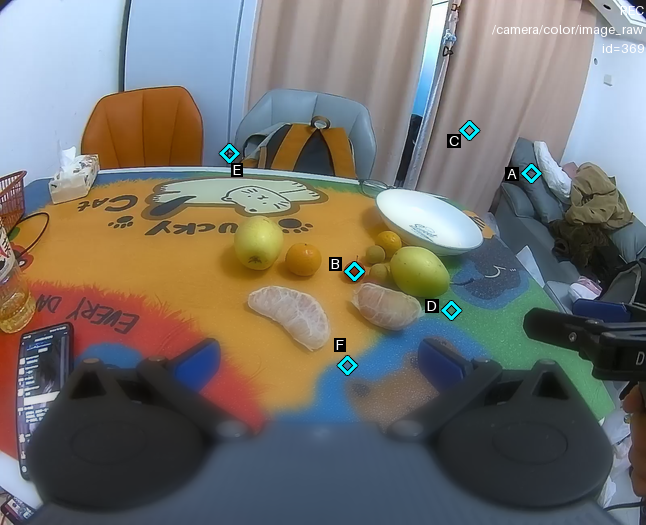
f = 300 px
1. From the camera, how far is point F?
28.1 centimetres
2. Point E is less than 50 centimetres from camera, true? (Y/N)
N
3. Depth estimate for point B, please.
37.5 centimetres
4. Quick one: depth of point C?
161.3 centimetres
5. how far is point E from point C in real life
147.7 centimetres
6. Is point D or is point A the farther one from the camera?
Point A
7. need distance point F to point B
13.2 centimetres
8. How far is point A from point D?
208.9 centimetres
